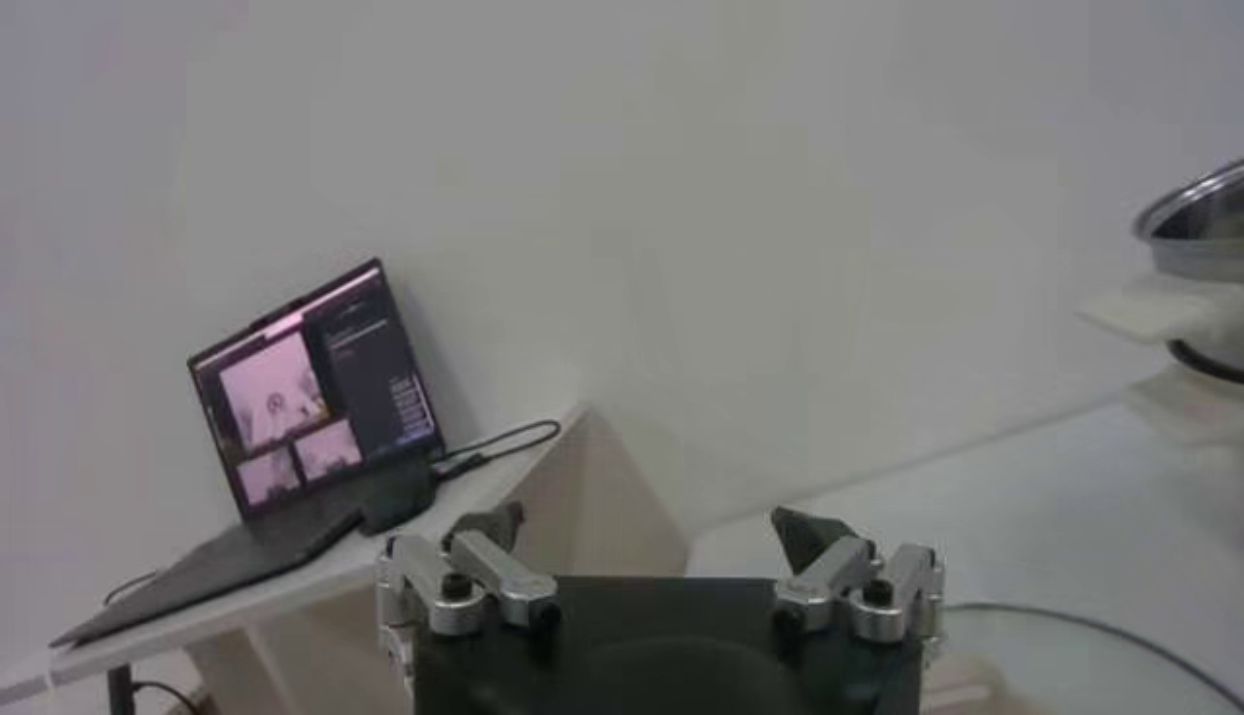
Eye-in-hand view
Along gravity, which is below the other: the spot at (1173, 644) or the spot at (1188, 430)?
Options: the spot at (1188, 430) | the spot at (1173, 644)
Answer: the spot at (1173, 644)
